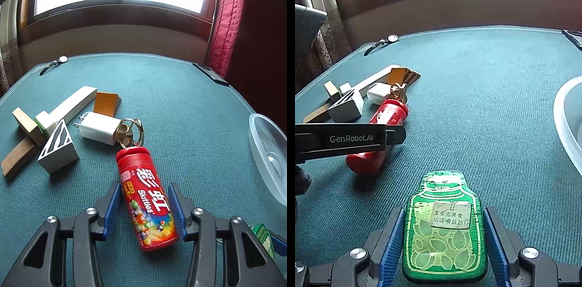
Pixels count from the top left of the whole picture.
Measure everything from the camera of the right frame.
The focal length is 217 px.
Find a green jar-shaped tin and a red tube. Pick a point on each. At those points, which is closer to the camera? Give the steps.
Green jar-shaped tin: pixel (444, 231), depth ≈ 10.3 cm
Red tube: pixel (390, 113), depth ≈ 22.5 cm
Depths: 10.3 < 22.5
Closer to the camera: green jar-shaped tin
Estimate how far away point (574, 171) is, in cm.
16.1
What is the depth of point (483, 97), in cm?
25.9
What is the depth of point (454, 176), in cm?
12.8
